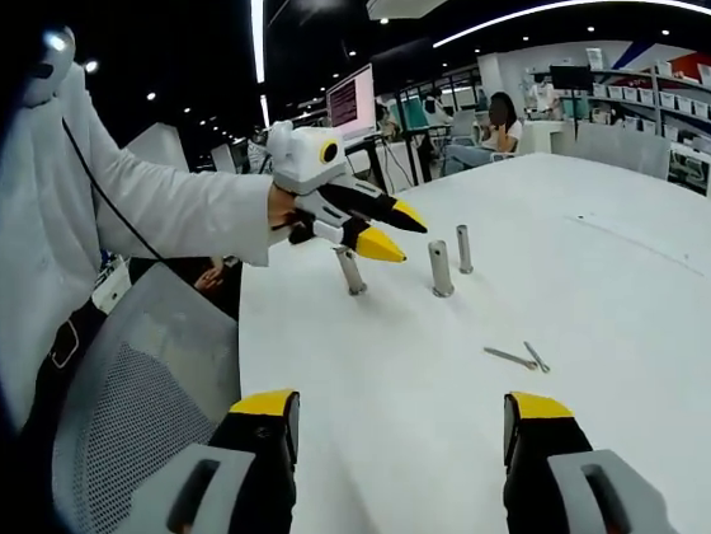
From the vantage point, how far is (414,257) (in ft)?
1.321

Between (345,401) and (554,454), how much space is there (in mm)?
182

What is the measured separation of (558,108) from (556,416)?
15.228 feet

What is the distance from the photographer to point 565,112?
2.492 m

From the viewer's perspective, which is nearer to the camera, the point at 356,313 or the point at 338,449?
the point at 338,449

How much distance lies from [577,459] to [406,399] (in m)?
0.154

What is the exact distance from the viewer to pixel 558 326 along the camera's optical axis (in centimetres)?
20.2

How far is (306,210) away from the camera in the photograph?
282 mm

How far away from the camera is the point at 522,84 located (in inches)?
136.12

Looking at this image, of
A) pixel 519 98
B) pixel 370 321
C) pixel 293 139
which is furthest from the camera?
pixel 519 98

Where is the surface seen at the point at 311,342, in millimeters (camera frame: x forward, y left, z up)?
(303, 52, -87)

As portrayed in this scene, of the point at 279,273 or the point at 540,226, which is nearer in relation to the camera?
the point at 540,226

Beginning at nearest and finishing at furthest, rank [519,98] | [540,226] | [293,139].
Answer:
1. [293,139]
2. [540,226]
3. [519,98]

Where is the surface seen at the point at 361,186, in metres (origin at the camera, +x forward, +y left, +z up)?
(0.317, -0.006, 0.098)

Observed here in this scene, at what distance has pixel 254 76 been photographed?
3757 mm

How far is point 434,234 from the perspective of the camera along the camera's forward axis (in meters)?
0.448

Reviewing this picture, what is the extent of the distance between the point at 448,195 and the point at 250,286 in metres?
0.499

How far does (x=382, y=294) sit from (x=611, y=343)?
10.82 inches

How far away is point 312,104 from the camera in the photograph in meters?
5.023

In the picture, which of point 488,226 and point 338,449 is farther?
point 488,226

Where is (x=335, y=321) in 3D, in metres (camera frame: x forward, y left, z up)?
(0.324, 0.025, -0.066)

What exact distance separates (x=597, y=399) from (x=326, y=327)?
294 mm

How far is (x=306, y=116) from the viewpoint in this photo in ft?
16.753
